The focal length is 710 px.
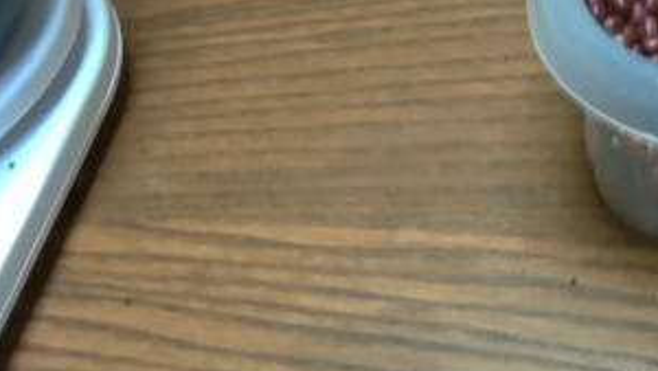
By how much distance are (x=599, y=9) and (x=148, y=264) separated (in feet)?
0.493

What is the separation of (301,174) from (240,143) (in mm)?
27

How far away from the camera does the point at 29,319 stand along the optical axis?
0.220m

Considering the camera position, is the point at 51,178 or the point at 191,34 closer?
the point at 51,178

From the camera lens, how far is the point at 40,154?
0.231 m

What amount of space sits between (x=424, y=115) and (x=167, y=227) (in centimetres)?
9.0

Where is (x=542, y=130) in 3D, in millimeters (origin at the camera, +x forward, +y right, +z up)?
(221, 68, 17)

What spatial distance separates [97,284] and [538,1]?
151mm

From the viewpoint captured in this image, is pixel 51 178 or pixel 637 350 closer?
pixel 637 350

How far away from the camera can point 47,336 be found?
0.705 ft

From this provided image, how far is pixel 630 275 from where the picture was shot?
0.184 m

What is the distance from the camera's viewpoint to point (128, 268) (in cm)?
22.4

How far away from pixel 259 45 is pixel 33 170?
9.2cm

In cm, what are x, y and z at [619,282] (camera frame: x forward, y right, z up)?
(18.4, 7.9, -2.6)

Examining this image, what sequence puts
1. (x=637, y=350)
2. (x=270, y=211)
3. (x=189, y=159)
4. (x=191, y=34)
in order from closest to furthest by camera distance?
1. (x=637, y=350)
2. (x=270, y=211)
3. (x=189, y=159)
4. (x=191, y=34)

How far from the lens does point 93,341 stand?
211 mm

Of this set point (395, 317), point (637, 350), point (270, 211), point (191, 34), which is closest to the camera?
point (637, 350)

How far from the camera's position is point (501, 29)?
25.2cm

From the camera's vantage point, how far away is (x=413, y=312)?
0.193 metres

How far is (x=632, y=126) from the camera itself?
13.6 cm

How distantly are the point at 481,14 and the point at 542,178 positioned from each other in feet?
0.255

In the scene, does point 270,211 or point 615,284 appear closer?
point 615,284

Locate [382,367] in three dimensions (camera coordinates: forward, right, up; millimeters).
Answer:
(185, 14, -48)
